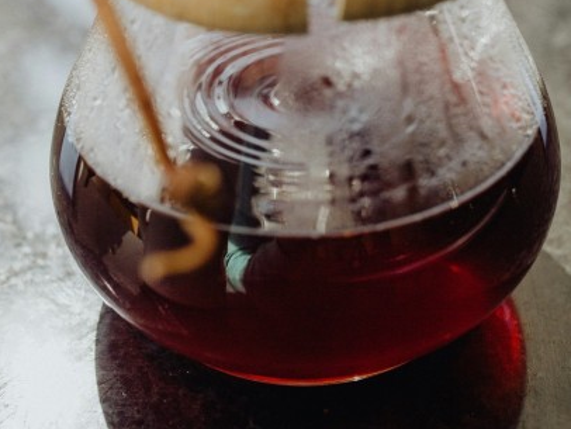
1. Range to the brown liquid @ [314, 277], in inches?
about 13.5 in
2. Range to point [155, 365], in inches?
about 15.5 in
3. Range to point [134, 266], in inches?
about 14.0 in
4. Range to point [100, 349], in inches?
about 15.8 in
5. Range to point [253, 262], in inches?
about 13.5 in
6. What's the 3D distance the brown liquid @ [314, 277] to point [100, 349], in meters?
about 0.083 m
